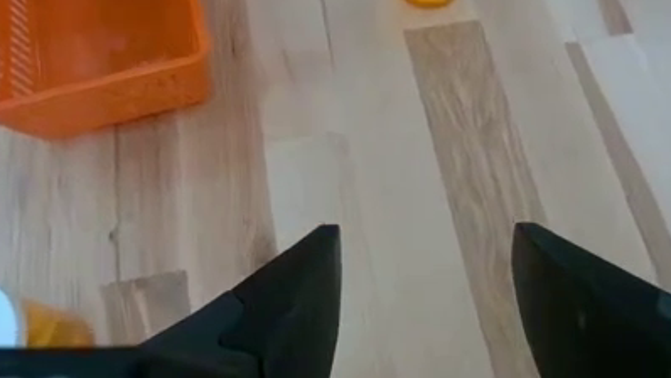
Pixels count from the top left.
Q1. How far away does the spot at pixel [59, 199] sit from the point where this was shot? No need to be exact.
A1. The spot at pixel [59, 199] sits about 11 inches away.

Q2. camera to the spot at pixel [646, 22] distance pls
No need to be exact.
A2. The spot at pixel [646, 22] sits about 12 inches away.

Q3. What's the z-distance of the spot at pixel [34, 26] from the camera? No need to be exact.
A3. It's about 13 inches away.

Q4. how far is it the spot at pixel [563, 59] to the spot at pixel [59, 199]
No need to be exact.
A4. Around 11 inches.

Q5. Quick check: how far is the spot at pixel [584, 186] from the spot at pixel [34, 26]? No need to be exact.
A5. My estimate is 12 inches.

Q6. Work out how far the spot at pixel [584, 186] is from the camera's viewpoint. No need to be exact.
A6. About 11 inches from the camera.

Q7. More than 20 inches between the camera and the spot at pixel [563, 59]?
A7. No.

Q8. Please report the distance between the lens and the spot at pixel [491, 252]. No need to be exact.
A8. Looks like 10 inches.

